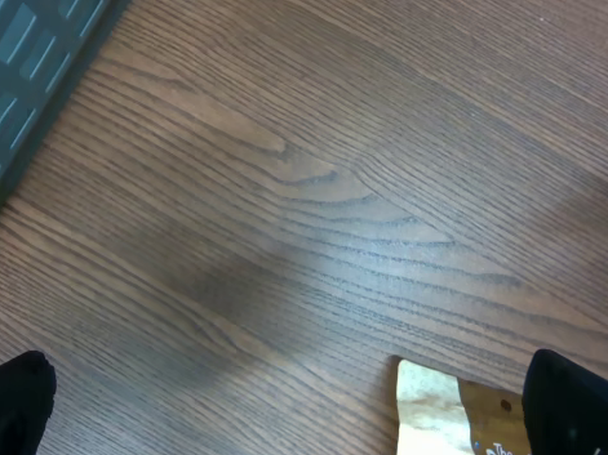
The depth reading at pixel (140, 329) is 0.267m.
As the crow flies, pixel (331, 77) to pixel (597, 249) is 0.221m.
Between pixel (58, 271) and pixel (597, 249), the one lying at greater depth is pixel (597, 249).
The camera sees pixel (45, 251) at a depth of 0.263m.
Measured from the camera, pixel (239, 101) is 0.281m away.
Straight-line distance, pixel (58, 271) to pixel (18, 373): 0.212m.
